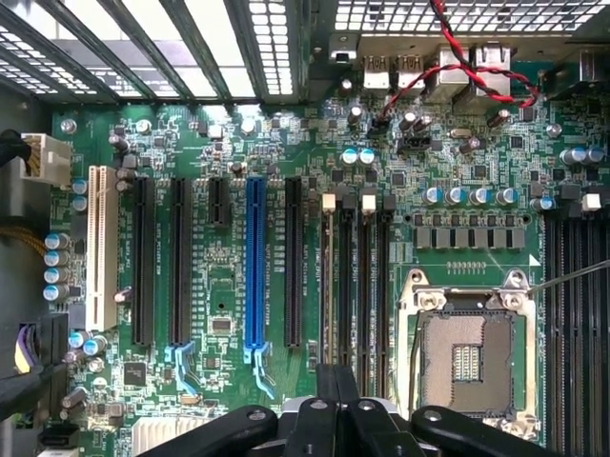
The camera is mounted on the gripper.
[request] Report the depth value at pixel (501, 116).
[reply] 197 mm
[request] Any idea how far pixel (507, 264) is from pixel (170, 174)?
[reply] 194 mm
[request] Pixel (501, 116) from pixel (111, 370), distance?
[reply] 252 mm
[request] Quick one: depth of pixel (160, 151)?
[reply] 209 mm
